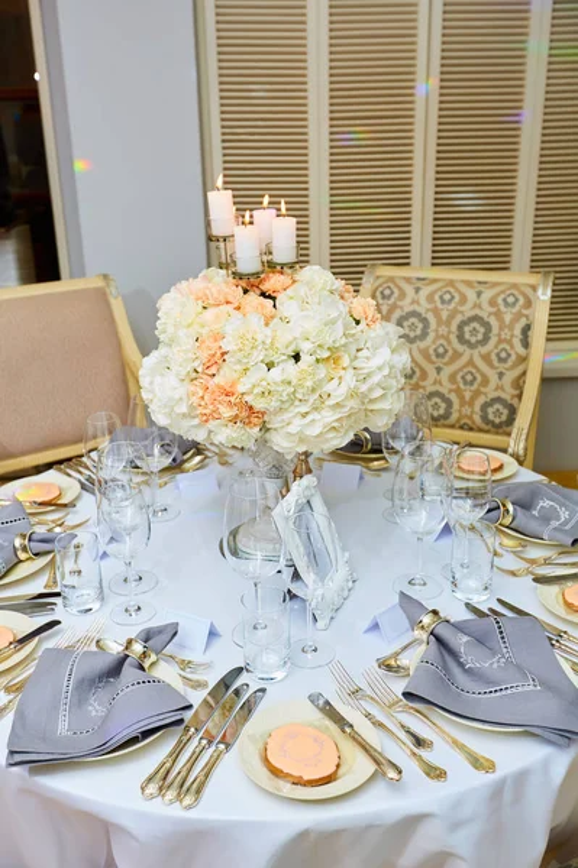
Prompt: Seen from the camera, which is farther off, the dinner fork at pixel (436, 726) or the beige chair cushion at pixel (464, 345)? Return JSON.
Response: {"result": "beige chair cushion"}

Prompt: Straight-line distance, pixel (257, 342) to the dinner fork at pixel (436, 726)? Use metres. Roughly is fine. Return JSON.
Response: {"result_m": 0.5}

Prompt: is the wine glass at pixel (252, 533) closer than 0.87 meters to the camera
Return JSON.
Response: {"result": false}

Prompt: What's the range from the camera to the white dinner plate at pixel (316, 719)? Use metres. Roughly is fine. Return JSON.
Response: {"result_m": 1.4}

Prompt: How far is the folded napkin at pixel (91, 703) from me, looking through this camera? Use metres. Roughly is fine. Return JSON.
Response: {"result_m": 1.5}

Prompt: I need to know: is the butter knife at pixel (190, 732) over 2.5 meters from the camera? Return JSON.
Response: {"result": false}

